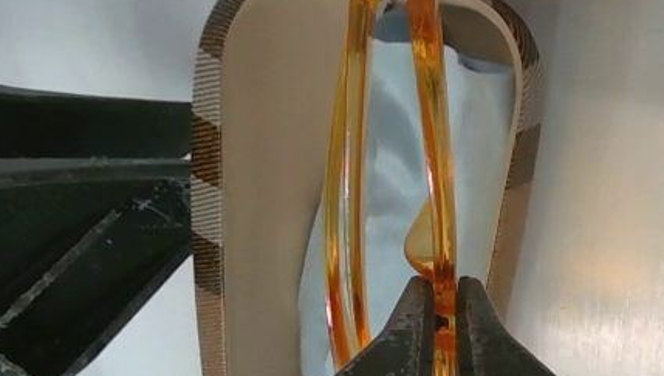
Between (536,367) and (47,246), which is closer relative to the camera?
(536,367)

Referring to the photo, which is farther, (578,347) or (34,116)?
(34,116)

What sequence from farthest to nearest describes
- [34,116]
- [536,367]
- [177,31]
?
[177,31] > [34,116] > [536,367]

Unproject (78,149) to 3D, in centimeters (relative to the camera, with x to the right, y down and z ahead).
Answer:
(-8.9, -1.4, 26.0)

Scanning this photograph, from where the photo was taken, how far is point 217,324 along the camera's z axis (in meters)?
0.202

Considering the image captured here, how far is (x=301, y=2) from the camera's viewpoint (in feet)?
0.589

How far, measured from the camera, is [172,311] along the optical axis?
36.7 centimetres

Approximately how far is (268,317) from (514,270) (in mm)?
80

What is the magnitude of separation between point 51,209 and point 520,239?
0.130 m

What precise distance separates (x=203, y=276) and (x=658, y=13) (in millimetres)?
140

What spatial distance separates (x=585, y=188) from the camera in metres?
0.178

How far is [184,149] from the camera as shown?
0.270 meters

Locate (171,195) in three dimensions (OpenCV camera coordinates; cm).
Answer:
(-4.5, 0.2, 20.2)

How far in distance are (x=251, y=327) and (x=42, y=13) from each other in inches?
8.91

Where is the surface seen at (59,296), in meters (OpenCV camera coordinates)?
(-0.072, 0.030, 0.196)

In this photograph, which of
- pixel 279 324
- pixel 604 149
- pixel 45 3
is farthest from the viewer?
pixel 45 3

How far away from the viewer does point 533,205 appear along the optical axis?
0.192 meters

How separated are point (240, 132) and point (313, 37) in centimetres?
3.3

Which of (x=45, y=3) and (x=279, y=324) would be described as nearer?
(x=279, y=324)

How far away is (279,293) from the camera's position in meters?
0.220

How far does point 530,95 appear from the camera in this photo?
0.575ft

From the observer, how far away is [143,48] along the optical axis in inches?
12.13
